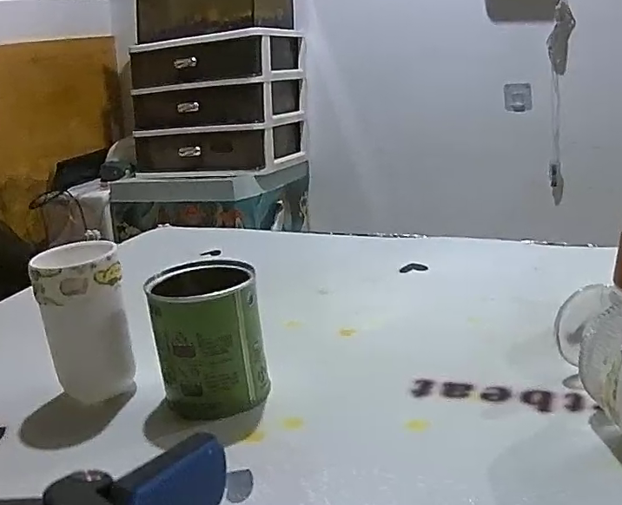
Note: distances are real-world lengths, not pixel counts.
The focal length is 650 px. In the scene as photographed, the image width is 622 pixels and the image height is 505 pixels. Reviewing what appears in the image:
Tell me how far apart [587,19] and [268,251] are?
2.691 ft

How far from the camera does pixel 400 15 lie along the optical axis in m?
1.282

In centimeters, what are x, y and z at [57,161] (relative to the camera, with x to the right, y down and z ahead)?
(-61.4, -21.6, 146.2)

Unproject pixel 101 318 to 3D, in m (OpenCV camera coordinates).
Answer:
(-0.141, 0.042, 0.414)

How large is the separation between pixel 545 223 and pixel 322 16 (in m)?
0.657

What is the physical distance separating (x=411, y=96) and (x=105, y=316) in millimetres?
1037

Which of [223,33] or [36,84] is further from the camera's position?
[36,84]

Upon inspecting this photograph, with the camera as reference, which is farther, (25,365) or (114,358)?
(25,365)

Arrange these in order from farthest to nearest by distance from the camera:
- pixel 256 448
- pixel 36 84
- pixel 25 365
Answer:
pixel 36 84 → pixel 25 365 → pixel 256 448

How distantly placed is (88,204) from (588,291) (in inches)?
45.13

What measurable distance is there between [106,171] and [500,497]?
4.338 feet

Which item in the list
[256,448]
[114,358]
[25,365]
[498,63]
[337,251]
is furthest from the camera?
[498,63]

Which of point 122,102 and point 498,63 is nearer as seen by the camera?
point 498,63

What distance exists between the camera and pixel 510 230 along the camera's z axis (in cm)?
130.8

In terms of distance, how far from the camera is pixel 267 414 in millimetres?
402

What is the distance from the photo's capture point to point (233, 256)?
74.5cm

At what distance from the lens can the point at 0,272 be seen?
1.037 metres

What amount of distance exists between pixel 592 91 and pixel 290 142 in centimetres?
63.6

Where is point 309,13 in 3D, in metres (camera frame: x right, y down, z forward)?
(-0.018, -0.526, 1.366)

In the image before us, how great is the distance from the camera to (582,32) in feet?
3.715

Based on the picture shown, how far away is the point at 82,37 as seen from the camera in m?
1.517

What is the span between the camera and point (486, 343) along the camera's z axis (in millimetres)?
467

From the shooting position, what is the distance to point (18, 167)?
1355 mm
